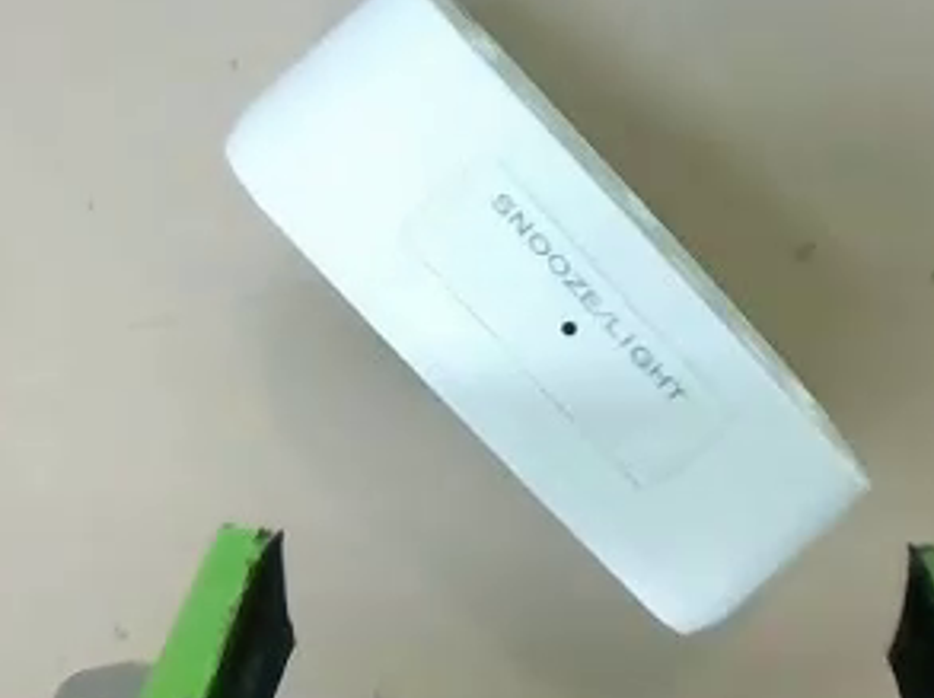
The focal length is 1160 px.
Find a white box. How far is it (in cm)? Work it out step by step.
Position in the image: (540, 345)
Endpoints: (308, 51), (786, 564)
Apparent span = √((786 - 308)² + (564 - 51)²) = 701 px
True span ≈ 12.3 cm
Depth = focal length × true span / apparent span = 1160 × 12.3 / 701 = 20.4 cm
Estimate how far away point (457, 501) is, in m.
0.272
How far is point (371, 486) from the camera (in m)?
0.274
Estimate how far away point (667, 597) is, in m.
0.200
